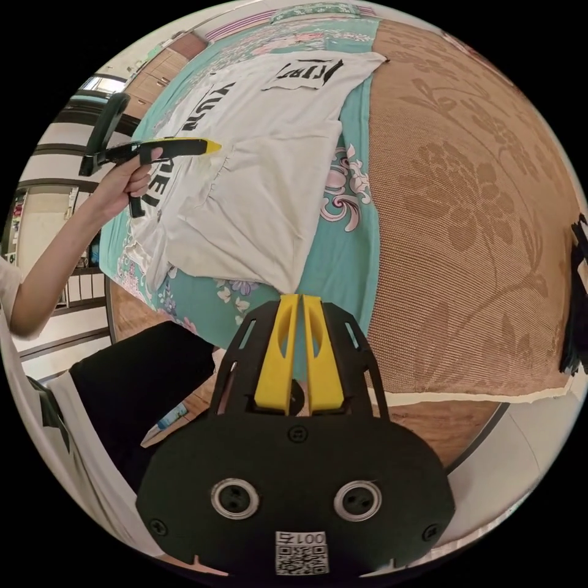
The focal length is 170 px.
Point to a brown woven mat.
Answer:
(466, 214)

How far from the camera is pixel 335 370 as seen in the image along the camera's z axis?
0.233ft

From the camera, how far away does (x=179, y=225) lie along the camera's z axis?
24.8 cm

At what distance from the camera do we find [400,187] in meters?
0.148

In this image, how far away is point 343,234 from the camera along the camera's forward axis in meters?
0.170

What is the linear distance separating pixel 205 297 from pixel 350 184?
0.246 metres

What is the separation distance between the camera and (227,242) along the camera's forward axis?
0.692ft

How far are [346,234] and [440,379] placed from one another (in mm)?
199

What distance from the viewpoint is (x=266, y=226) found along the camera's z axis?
7.54 inches

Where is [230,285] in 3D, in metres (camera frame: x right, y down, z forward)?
(-0.086, -0.021, 0.216)

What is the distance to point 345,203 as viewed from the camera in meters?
0.169

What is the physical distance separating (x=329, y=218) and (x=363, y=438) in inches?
7.44

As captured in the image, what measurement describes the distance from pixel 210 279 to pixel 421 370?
29.2 cm

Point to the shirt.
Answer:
[270,122]

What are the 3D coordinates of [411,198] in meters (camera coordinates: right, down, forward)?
(0.130, -0.114, 0.145)

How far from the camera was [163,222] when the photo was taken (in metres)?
0.266

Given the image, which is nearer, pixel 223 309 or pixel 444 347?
pixel 444 347
